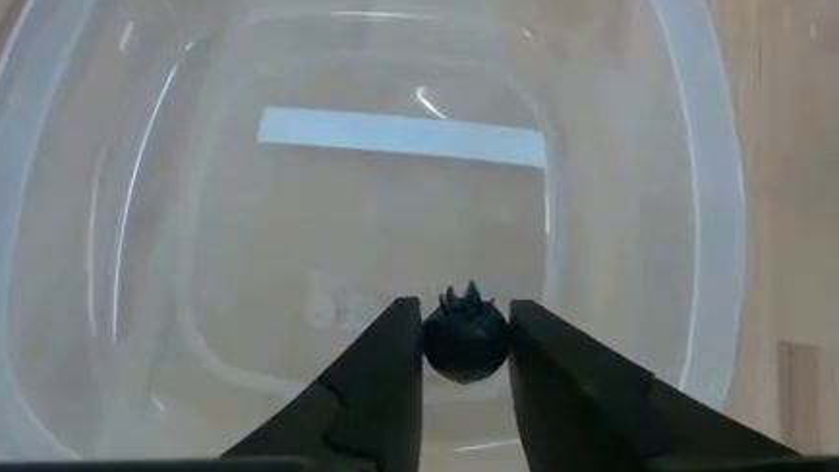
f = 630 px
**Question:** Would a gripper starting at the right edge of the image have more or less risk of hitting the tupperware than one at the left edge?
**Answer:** less

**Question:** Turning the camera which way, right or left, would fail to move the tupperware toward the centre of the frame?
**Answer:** right

